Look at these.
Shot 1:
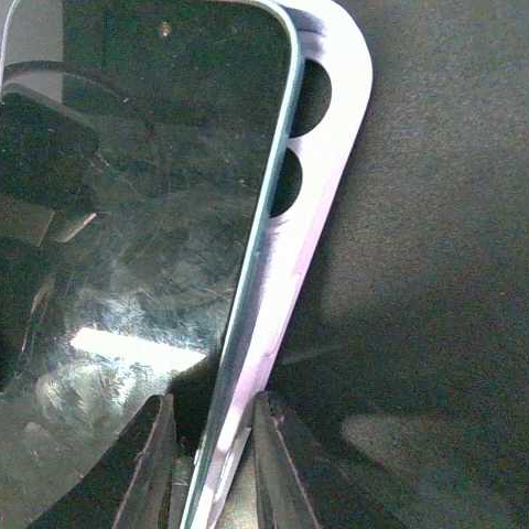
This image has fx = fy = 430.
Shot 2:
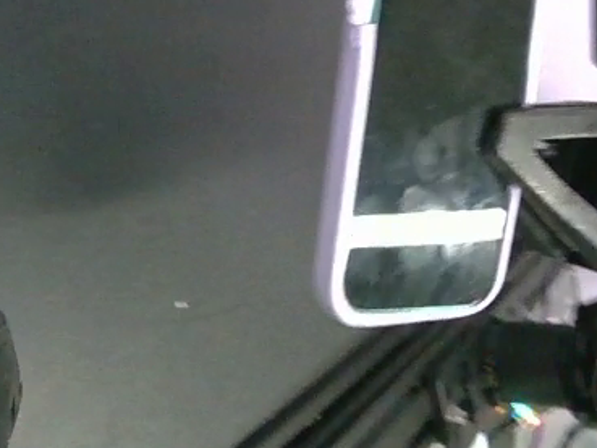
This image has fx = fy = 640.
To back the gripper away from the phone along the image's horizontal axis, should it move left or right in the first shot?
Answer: Right.
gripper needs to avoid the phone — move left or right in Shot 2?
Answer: Left.
